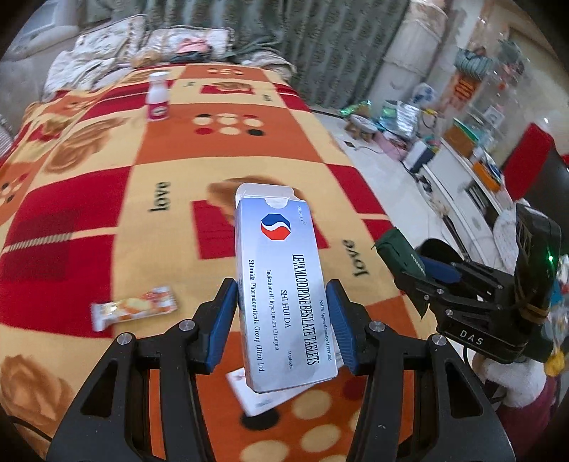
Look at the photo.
Looking through the camera, the orange snack wrapper at (133, 307) is about 6 inches away.
Between the pink label at (158, 111) and the spot at pixel (390, 361), the one that lies farther from the camera is the pink label at (158, 111).
Checking the white tablet box at (281, 284) against the green packet at (395, 249), the farther from the camera turns out to be the green packet.
The camera is separated from the floor at (362, 155) by 62 inches.
Seen from the camera, of the spot at pixel (219, 296) and the spot at pixel (459, 224) the further one is the spot at pixel (459, 224).
Relative to the camera, the spot at pixel (432, 318) sits at a depth of 10 inches.
